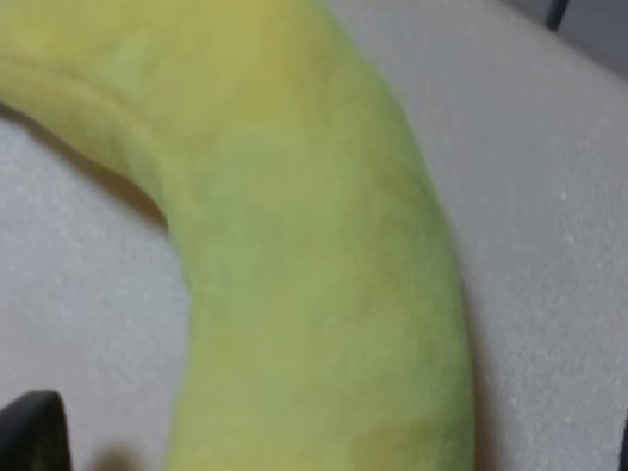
[request] Under 5 centimeters from the camera, the surface at (217, 422)? (yes/no)
[reply] no
[request] From the camera, how far is the banana at (310, 273), in centimetres?
[reply] ~10.0 centimeters
[request] The surface at (187, 124) — depth, in centimetres?
[reply] ~11.4 centimeters
[request] What is the direct line distance between the banana at (310, 273) and the surface at (221, 80), in centimetres?
[reply] ~3.5 centimeters
[request] How far into the scene is the surface at (306, 227), counting from the camera, in centimetres?
[reply] ~10.3 centimeters
[request] Could you estimate how much farther the surface at (454, 11) is from the camera than the surface at (324, 178), in centimetres?
[reply] ~6.3 centimeters
[request] Taking depth into account, what's the distance between the surface at (306, 227) and the surface at (324, 178), in centimetres?
[reply] ~0.8 centimeters
[request] Checking: how far is the surface at (221, 80) from my camera right now, in centimetres?
[reply] ~11.3 centimeters
